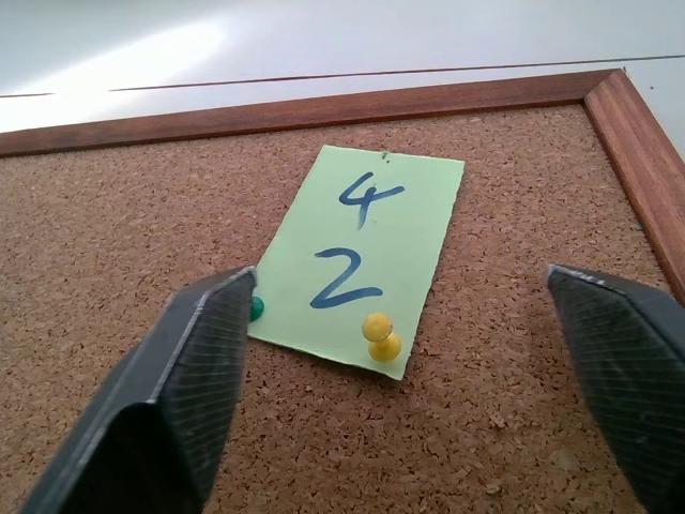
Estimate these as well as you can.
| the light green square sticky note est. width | 2.0in. |
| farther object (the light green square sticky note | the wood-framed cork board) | The light green square sticky note. |
